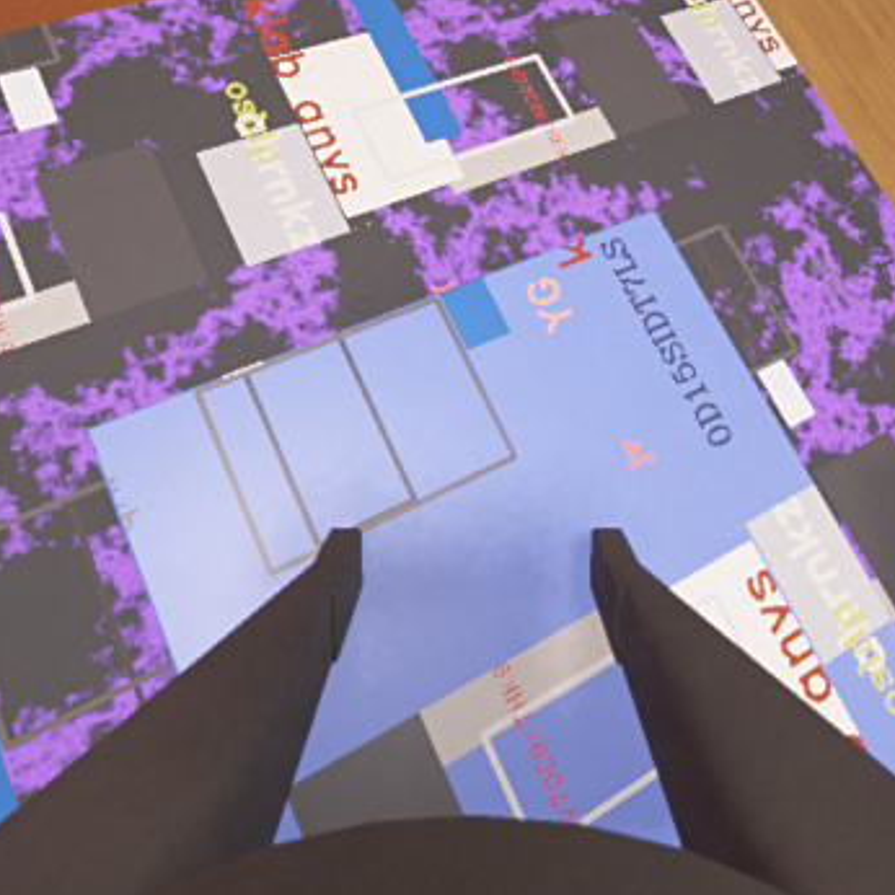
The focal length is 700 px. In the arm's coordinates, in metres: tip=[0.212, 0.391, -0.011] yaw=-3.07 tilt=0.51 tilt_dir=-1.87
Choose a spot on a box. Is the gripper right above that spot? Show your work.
Box: pixel (495, 544)
Spot straight below the gripper: (462, 560)
Gap right in the picture: about 0.008 m
Gap up in the picture: about 0.004 m
Picture right, in the arm's axes = (cos(yaw), sin(yaw)) = (cos(-3.07), sin(-3.07)) = (-0.997, -0.072)
Picture up, in the arm's axes = (-sin(yaw), cos(yaw)) = (0.072, -0.997)
Move = gap right * picture right + gap up * picture up = 0.008 * (-0.997, -0.072) + 0.004 * (0.072, -0.997) = (-0.008, -0.005) m
New position = tip + move = (0.212, 0.391) + (-0.008, -0.005) = (0.204, 0.386) m
Distance to move = sqrt((-0.008)^2 + (-0.005)^2) = 0.009 m
Lined up (within 0.02 m)? 0.009 < 0.02, so yes
